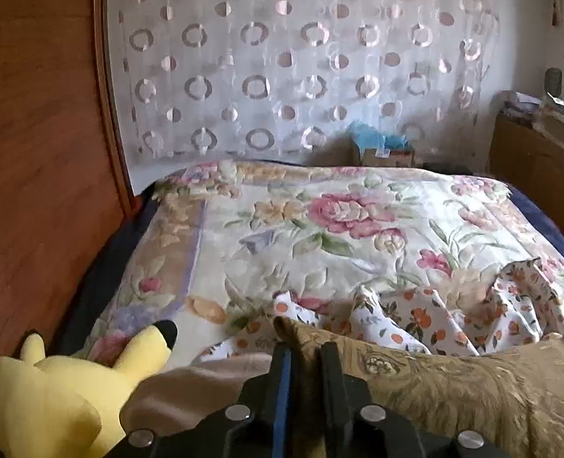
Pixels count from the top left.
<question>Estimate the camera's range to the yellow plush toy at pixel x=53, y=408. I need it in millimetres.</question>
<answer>200 mm.</answer>
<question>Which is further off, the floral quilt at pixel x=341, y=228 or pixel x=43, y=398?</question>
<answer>The floral quilt at pixel x=341, y=228.</answer>
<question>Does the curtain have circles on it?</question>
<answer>Yes, it has a pattern of rings and dots.</answer>
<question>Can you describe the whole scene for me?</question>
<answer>A bed with a pale floral cover fills the middle of the room, with a sheer circle-patterned curtain behind it and a reddish-brown wooden panel on the left. In front are a yellow plush toy with black-tipped ears, a white cloth with an orange print, and an olive-brown patterned fabric by the black gripper. A wooden piece of furniture with items piled on top stands at the right.</answer>
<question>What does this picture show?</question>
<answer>It shows a bed with a floral cover in a room, with a yellow plush toy and some patterned fabric near a black gripper in the foreground.</answer>
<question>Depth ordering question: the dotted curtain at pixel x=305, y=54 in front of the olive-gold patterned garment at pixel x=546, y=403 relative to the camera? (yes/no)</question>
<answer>No.</answer>
